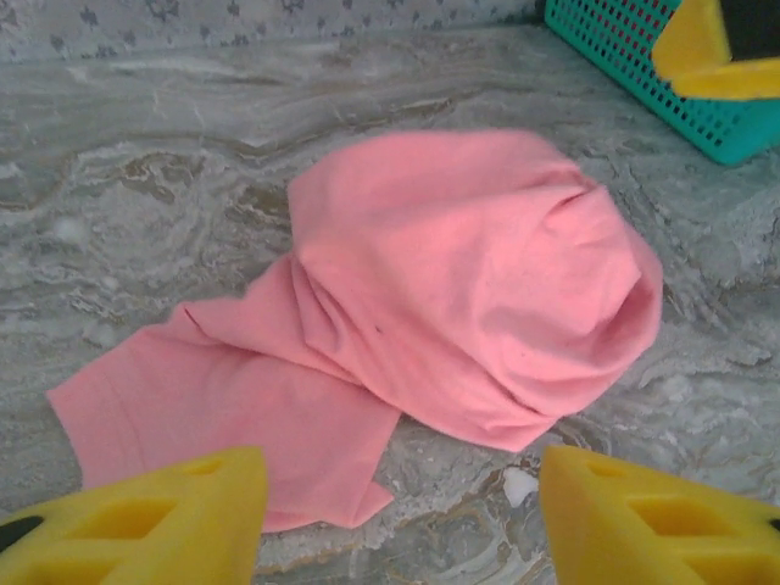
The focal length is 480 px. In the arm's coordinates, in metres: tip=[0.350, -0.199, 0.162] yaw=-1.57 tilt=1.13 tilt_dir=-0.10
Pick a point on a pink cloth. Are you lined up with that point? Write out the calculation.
Pink cloth: pixel (467, 287)
Where the gripper would land if lowered vertically: (335, 578)
Error right in the picture ≈ 0.046 m
Error up in the picture ≈ 0.113 m
Picture right, in the arm's axes = (cos(yaw), sin(yaw)) = (cos(-1.57), sin(-1.57)) = (0.001, -1.000)
Picture up, in the arm's axes = (-sin(yaw), cos(yaw)) = (1.000, 0.001)
Move = error right × picture right + error up × picture up = 0.046 × (0.001, -1.000) + 0.113 × (1.000, 0.001) = (0.113, -0.046) m
Goal = tip + move = (0.350, -0.199) + (0.113, -0.046) = (0.463, -0.245) m
Distance to move = √(0.113² + (-0.046)²) = 0.122 m
Lined up (within 0.02 m)? 0.122 ≥ 0.02, so no
